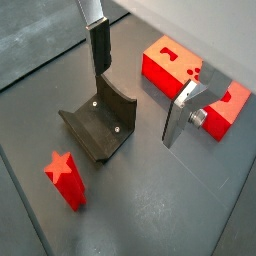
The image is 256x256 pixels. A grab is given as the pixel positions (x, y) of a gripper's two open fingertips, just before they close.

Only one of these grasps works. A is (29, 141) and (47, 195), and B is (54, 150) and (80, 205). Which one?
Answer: B

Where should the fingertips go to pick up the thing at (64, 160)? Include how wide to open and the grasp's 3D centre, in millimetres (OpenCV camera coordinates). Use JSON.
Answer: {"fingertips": [[47, 194], [82, 159]], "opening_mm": 56, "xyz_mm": [-84, 52, 221]}

